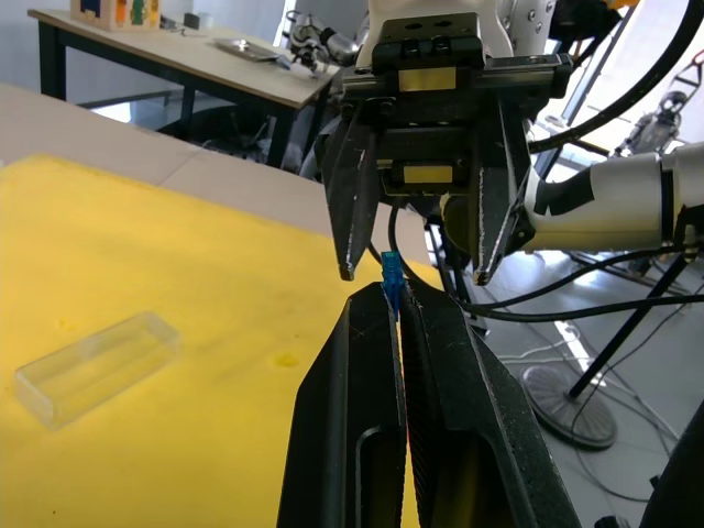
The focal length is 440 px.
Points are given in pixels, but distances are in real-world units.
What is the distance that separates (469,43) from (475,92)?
0.016 meters

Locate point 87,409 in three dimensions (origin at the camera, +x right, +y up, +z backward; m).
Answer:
(-0.164, -0.093, -0.268)

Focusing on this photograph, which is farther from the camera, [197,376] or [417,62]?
[197,376]

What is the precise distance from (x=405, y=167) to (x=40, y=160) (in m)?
0.544

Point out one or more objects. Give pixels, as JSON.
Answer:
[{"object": "clear cover", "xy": [97, 364]}]

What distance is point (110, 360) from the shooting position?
0.994 feet

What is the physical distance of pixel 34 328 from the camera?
1.020 ft

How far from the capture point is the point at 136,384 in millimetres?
295

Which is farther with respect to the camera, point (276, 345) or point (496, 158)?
point (276, 345)

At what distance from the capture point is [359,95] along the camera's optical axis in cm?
15.4

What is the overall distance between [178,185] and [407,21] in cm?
51.7

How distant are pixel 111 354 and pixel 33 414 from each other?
59mm

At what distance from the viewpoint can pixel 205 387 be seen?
12.14 inches

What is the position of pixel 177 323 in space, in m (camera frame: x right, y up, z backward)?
(-0.141, -0.051, -0.355)

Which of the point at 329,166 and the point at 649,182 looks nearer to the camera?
the point at 329,166

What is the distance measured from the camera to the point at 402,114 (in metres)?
0.155

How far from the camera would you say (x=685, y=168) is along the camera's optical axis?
278 millimetres

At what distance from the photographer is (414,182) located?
0.579ft
